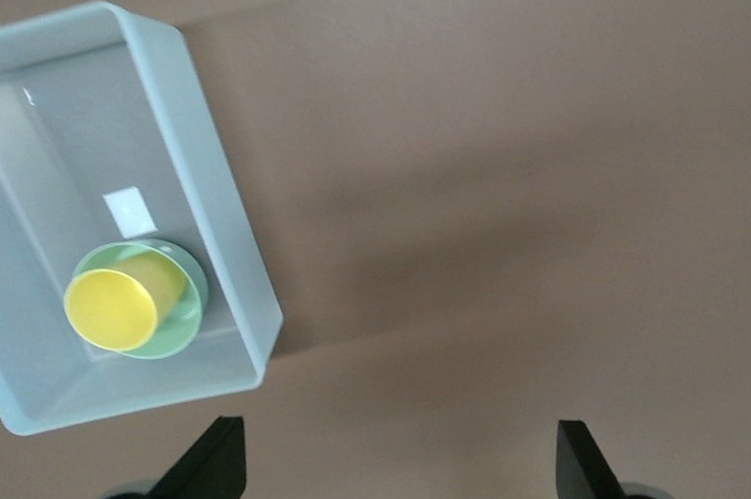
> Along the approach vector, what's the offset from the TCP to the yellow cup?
11.2 in
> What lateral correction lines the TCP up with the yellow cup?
10.5 in left
